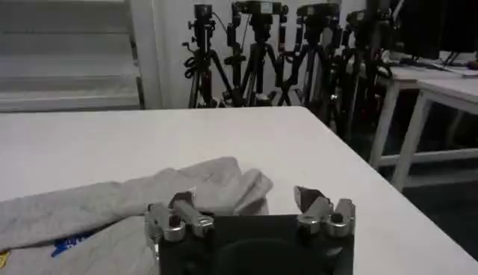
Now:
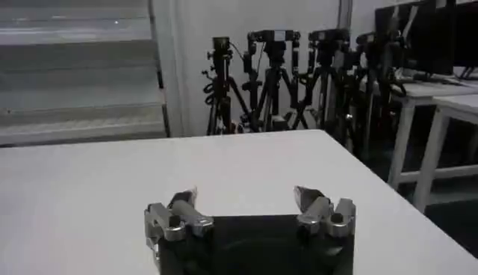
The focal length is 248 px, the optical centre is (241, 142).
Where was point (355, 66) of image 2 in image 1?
[342, 46]
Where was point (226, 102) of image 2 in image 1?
[207, 77]
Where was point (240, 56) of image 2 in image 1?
[223, 28]
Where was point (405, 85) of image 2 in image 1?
[391, 68]
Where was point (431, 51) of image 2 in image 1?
[419, 33]
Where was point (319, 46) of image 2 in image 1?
[307, 22]
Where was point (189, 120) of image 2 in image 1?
[167, 95]
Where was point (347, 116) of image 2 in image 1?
[332, 96]
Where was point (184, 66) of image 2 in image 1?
[165, 38]
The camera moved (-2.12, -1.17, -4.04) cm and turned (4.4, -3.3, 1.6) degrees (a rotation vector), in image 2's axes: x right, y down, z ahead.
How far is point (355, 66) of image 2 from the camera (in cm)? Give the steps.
Same point in image 1: (342, 46)
Lens distortion: small
With the camera's turn undone = (342, 46) rotated by (-4.4, 3.3, -1.6) degrees = (354, 62)
Disparity in y = 62 − 66 = -4 px, too small to triangulate
Estimated depth ≈ 132.6 cm
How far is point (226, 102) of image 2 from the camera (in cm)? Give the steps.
Same point in image 1: (207, 77)
Lens distortion: small
With the camera's turn undone = (207, 77) rotated by (-4.4, 3.3, -1.6) degrees = (220, 98)
Disparity in x = 220 − 226 = -6 px, too small to triangulate
Estimated depth ≈ 106.6 cm
